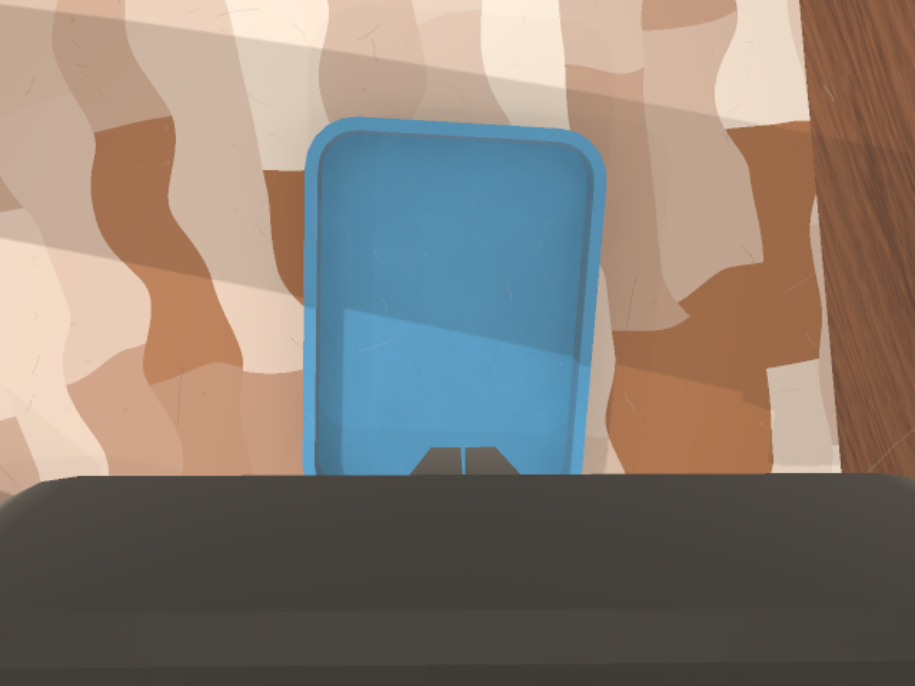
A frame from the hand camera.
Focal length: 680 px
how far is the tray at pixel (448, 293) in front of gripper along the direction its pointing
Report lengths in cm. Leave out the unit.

11.6

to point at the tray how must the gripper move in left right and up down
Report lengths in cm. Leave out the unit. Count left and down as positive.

[+0.3, -1.7]

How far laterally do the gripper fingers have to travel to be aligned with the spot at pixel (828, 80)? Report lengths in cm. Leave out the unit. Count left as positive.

-13.8

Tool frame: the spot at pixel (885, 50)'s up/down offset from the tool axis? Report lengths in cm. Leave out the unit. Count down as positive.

-10.5

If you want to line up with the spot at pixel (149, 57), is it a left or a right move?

left

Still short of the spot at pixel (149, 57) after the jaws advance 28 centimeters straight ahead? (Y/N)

N

